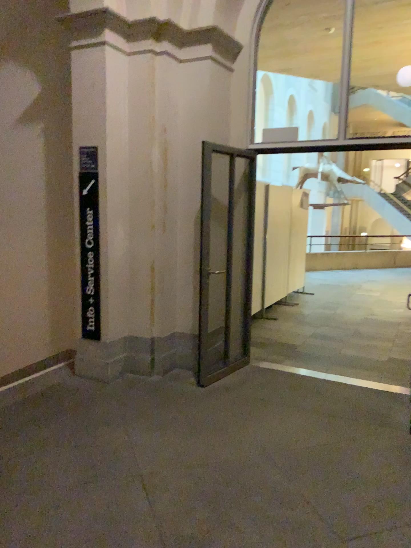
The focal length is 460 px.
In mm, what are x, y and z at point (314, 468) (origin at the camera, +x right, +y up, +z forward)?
(668, -1212, 2814)

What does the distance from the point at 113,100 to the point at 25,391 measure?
8.47 feet

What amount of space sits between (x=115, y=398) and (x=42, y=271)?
1.60 meters

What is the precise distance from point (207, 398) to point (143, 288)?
115 cm

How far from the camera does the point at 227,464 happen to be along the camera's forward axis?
2.84 meters

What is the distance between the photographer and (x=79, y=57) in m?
3.82

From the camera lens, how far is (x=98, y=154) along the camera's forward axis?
3975mm

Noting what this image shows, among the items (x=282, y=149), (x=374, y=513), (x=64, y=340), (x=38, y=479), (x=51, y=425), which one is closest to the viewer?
(x=374, y=513)

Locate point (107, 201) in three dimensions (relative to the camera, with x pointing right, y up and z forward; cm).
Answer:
(-89, 64, 409)

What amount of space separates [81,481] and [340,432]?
5.93ft

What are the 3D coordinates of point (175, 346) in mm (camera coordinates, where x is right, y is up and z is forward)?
(-298, -720, 4414)

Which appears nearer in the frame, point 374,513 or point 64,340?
point 374,513

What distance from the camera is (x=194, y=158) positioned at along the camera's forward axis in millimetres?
4285

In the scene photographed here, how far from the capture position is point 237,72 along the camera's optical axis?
14.2 feet

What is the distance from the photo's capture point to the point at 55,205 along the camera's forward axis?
182 inches

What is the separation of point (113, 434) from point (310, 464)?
1.34 metres

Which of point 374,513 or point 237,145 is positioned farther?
point 237,145

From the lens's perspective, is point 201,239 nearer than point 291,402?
No

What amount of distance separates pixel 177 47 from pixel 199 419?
10.4ft

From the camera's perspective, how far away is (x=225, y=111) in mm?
4332

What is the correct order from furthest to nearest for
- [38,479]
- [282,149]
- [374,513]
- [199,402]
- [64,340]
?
[64,340] → [282,149] → [199,402] → [38,479] → [374,513]

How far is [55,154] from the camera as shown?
15.0ft

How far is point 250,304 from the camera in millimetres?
4855
